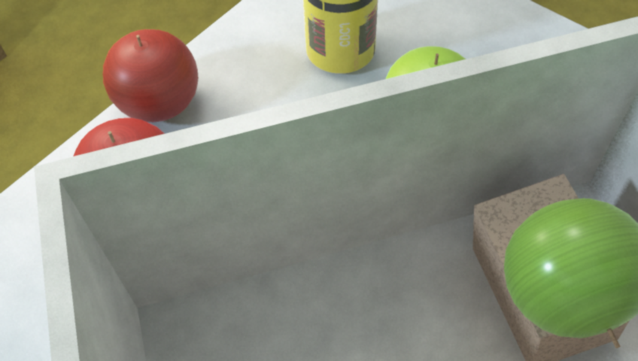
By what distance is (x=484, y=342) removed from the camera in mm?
485

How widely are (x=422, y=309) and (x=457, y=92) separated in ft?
0.56

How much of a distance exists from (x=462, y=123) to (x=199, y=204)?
16.7cm

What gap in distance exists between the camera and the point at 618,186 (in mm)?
518

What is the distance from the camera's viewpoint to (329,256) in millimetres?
525

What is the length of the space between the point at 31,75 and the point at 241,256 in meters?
1.57

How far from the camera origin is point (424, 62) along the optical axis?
0.54 m

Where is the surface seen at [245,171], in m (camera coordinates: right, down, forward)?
(-0.042, -0.005, 0.410)

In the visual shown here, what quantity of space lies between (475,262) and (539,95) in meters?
0.14

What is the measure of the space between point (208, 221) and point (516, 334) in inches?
8.60

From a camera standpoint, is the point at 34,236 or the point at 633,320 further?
the point at 34,236

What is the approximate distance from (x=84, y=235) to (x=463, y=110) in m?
0.23

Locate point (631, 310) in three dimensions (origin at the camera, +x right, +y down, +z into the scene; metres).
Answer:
(0.161, 0.067, 0.366)

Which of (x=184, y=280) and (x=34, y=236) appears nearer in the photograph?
(x=184, y=280)

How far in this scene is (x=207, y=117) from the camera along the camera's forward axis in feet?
1.98

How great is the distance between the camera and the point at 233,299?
0.51 m

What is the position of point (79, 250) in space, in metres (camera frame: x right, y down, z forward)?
(-0.125, 0.036, 0.371)

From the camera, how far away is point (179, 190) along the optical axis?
407 millimetres

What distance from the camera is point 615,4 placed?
193.8cm

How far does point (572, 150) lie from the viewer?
0.50 m
